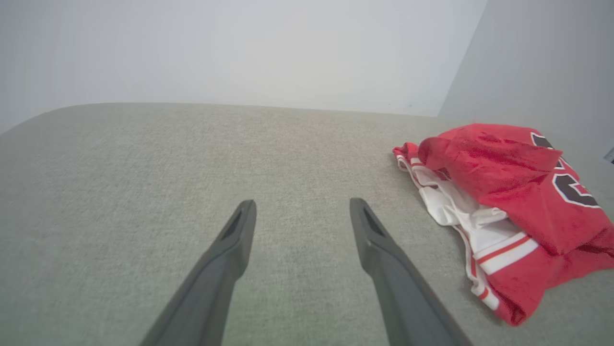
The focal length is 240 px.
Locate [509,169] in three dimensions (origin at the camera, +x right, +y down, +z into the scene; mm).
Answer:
(162, 5, 181)

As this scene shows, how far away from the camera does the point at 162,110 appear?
0.38 meters

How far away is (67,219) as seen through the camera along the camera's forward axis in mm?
191

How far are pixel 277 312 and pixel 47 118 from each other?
17.44 inches

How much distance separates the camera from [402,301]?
0.06 m

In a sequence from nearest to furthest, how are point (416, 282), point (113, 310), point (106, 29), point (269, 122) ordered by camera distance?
point (416, 282) < point (113, 310) < point (269, 122) < point (106, 29)

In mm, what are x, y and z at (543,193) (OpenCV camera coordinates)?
(208, 27, 196)

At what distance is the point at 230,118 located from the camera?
36.5 centimetres

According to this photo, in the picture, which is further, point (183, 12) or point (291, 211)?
point (183, 12)

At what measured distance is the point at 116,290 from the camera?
153 mm

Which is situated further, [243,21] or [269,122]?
[243,21]

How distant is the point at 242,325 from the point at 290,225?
0.263 feet

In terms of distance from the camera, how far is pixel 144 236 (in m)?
0.18

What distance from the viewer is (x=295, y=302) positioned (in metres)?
0.16

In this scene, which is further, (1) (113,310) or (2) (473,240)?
(2) (473,240)

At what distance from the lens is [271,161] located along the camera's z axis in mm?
269

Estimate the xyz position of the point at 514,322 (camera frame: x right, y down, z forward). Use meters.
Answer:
(0.143, 0.109, 0.150)

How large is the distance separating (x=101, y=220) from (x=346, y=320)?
21.1 centimetres

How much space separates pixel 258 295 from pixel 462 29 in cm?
73.6

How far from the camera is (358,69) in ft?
1.96

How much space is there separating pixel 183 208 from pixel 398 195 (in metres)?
0.21

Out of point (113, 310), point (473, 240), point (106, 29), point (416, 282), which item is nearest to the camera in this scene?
point (416, 282)

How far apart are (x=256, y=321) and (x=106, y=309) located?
0.10m
